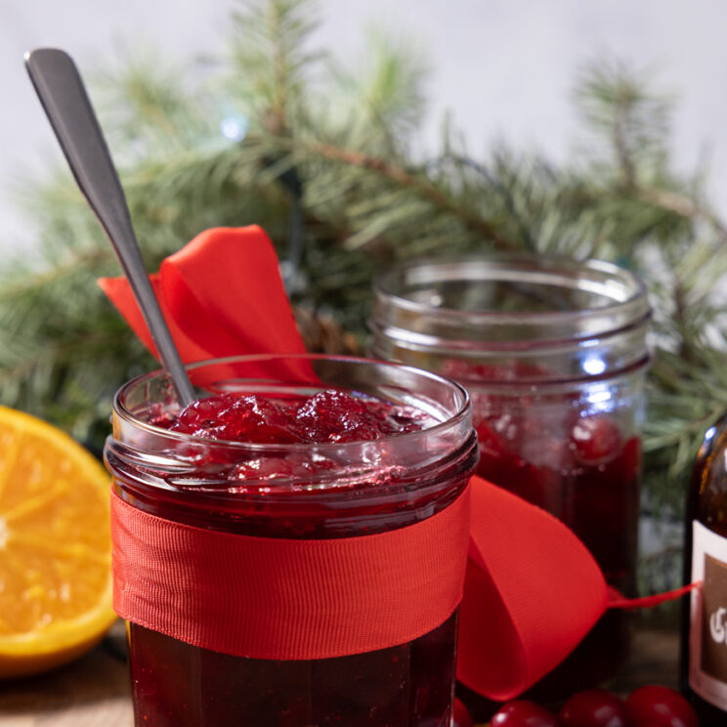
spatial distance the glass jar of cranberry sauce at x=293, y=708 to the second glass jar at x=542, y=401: 11.9 cm
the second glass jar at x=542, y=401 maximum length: 11.1 cm
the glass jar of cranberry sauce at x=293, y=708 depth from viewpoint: 45.3 cm
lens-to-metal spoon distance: 48.9 cm
